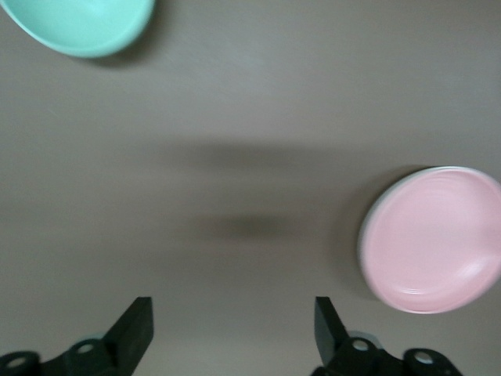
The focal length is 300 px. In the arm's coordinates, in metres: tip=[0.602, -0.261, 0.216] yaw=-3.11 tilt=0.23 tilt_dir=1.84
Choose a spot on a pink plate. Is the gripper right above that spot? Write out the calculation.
Pink plate: at (430, 247)
Where the gripper would land: (233, 187)
Error right in the picture ≈ 0.259 m
Error up in the picture ≈ -0.091 m
Picture right, in the arm's axes = (cos(yaw), sin(yaw)) = (cos(-3.11), sin(-3.11)) = (-1.000, -0.032)
Picture up, in the arm's axes = (-sin(yaw), cos(yaw)) = (0.032, -1.000)
Move = error right · picture right + error up · picture up = 0.259 · (-1.000, -0.032) + (-0.091) · (0.032, -1.000) = (-0.262, 0.083) m
Goal = tip + move = (0.602, -0.261) + (-0.262, 0.083) = (0.340, -0.178) m
Length of the move = √((-0.262)² + 0.083²) = 0.275 m
Lined up (within 0.02 m)? 0.275 ≥ 0.02, so no
